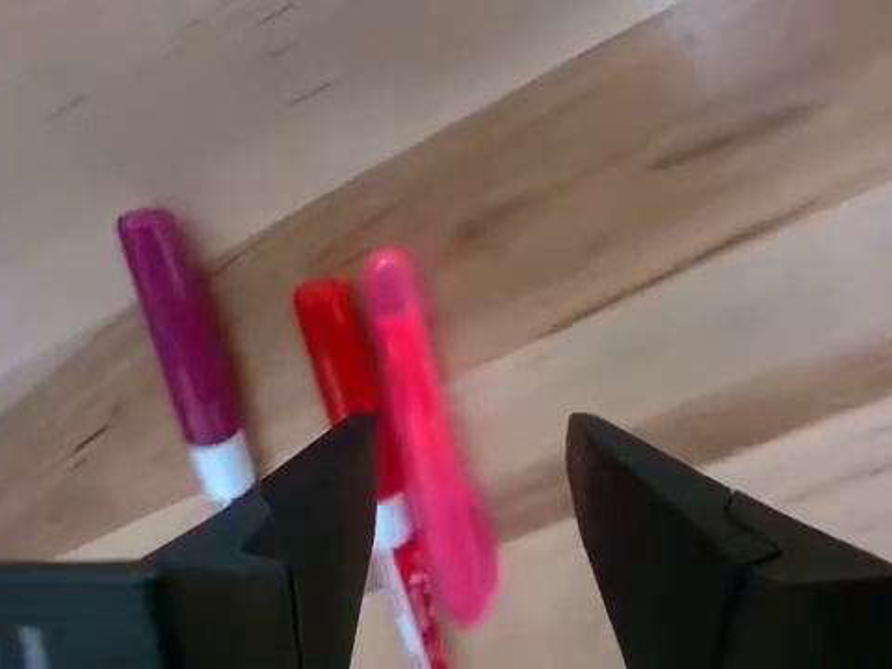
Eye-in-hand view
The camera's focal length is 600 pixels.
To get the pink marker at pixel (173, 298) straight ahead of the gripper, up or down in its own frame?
up

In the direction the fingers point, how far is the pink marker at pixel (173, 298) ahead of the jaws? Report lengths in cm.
1.4 cm

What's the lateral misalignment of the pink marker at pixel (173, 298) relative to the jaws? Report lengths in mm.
59 mm to the left

